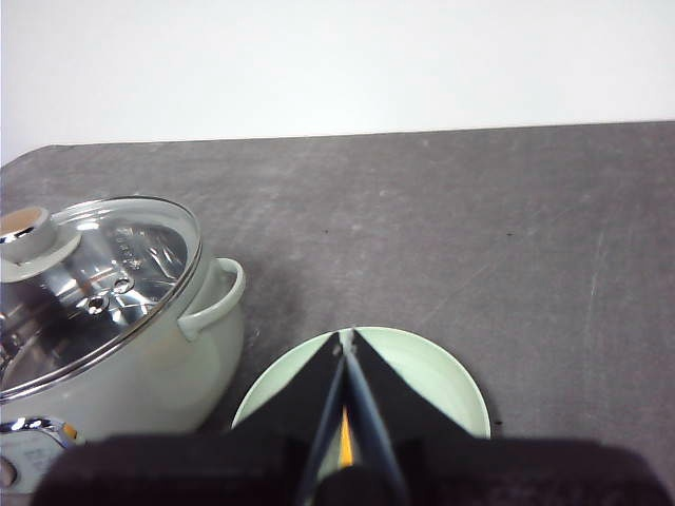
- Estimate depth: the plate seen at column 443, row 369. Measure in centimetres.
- Approx. 40.0 centimetres
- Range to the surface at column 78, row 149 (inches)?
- Approx. 40.5 inches
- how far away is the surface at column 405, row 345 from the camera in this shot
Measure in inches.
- Approx. 16.8 inches
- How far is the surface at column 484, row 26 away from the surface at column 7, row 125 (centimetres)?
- Approx. 104.3 centimetres
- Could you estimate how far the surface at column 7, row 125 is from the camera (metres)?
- Approx. 1.078 metres
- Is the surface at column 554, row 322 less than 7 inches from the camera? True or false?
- False
